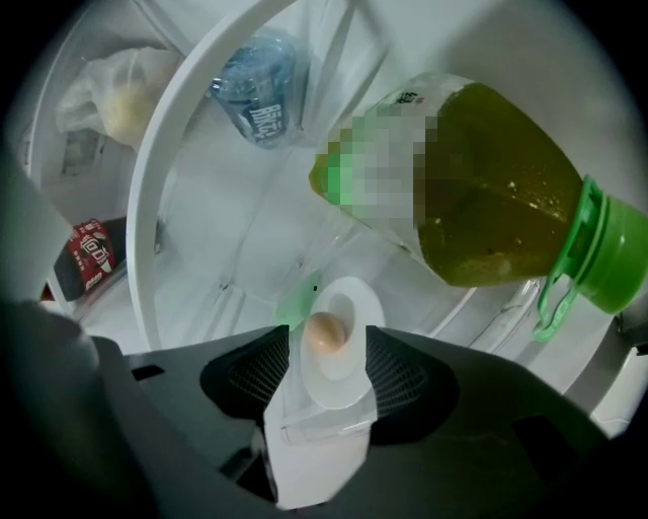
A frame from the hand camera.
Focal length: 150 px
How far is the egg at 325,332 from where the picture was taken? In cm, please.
16.0 cm
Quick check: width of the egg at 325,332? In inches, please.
2.0 in
